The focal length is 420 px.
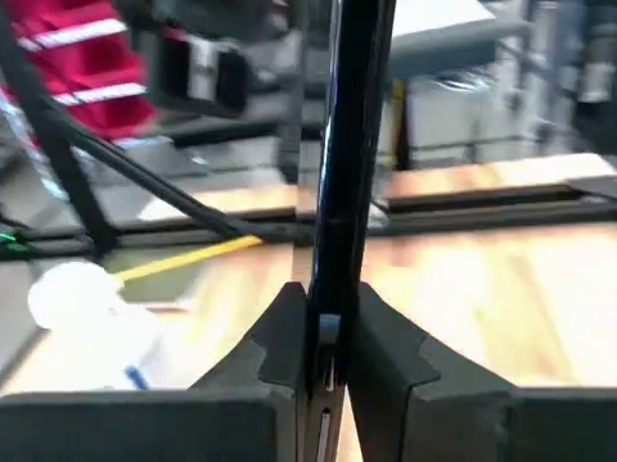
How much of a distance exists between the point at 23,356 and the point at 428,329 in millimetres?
490

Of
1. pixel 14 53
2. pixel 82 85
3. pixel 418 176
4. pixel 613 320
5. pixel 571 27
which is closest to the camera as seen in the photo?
pixel 613 320

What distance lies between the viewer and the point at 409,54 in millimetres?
762

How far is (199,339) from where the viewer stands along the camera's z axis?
478mm

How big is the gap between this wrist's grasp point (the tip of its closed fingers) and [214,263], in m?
0.509

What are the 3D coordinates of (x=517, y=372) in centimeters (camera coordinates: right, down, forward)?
(18.6, 12.7, 37.9)

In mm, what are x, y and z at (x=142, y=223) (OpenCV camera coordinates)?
(-281, -12, 688)

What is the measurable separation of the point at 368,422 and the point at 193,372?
15.79 inches

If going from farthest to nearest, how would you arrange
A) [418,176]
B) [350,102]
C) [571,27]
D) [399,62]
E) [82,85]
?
[82,85] > [571,27] > [399,62] > [418,176] > [350,102]

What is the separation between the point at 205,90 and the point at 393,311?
7.77 inches

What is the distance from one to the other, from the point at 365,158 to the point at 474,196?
554mm

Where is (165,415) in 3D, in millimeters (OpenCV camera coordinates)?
(-12, 15, 33)

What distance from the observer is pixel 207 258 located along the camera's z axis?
60.0 centimetres

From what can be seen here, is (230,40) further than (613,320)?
No

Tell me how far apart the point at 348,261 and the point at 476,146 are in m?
2.641

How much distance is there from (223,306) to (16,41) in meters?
0.412

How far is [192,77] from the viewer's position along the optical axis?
0.232 meters

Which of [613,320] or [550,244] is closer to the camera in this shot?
[613,320]

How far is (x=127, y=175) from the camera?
57.9 centimetres

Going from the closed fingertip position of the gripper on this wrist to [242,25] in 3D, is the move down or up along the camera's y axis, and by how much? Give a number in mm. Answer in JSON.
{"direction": "up", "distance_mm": 133}

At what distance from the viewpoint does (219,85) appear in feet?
0.793

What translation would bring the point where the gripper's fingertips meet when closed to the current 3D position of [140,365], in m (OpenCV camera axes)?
(-0.108, 0.064, 0.141)

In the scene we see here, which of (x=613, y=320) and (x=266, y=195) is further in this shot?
(x=266, y=195)

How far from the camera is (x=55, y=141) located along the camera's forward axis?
1.820 feet

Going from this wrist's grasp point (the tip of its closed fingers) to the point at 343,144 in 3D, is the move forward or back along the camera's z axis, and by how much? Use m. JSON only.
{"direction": "back", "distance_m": 0.030}

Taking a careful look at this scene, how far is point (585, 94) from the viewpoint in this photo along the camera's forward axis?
7.210 feet

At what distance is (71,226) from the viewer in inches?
27.98
